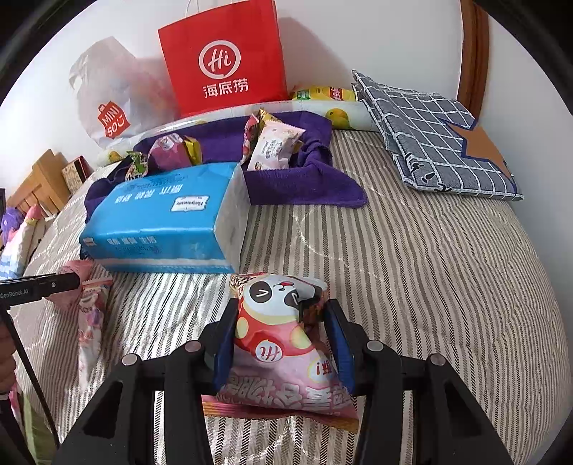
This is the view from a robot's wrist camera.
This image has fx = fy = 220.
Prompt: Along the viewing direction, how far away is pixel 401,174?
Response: 23.8 cm

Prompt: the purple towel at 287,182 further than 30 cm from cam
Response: no

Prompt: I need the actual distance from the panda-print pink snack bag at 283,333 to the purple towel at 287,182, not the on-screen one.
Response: 15.0 cm

